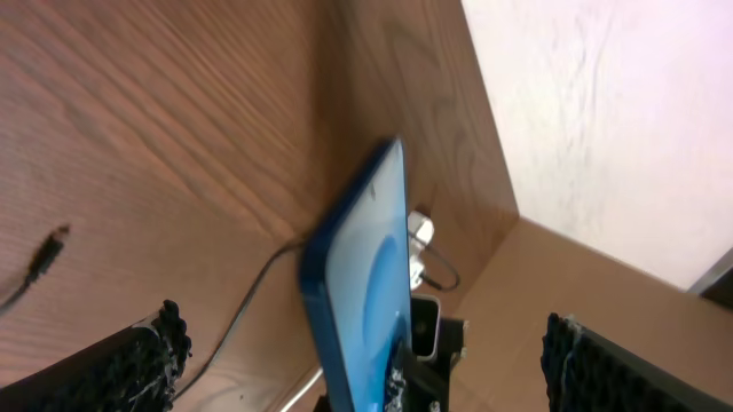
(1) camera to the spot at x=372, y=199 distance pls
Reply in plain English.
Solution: Roughly 11.4 centimetres.
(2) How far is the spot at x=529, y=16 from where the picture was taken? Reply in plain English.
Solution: It's 39.7 centimetres away.
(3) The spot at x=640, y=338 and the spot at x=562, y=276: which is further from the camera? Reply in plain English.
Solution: The more distant is the spot at x=562, y=276.
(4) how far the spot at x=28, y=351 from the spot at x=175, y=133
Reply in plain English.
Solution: Roughly 19.5 centimetres.
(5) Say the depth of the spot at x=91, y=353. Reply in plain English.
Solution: 7.0 centimetres.
